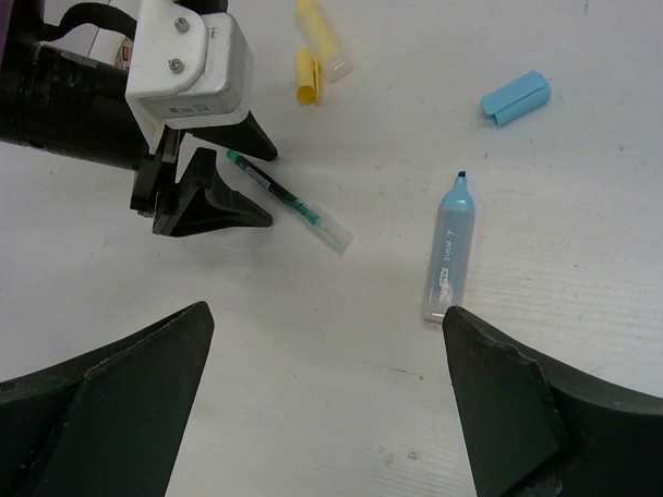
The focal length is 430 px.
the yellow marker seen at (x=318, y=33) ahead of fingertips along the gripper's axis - 293mm
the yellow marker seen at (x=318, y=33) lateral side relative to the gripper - Left
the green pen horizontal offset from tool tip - 18mm left
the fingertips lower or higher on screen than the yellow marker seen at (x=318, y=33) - Lower
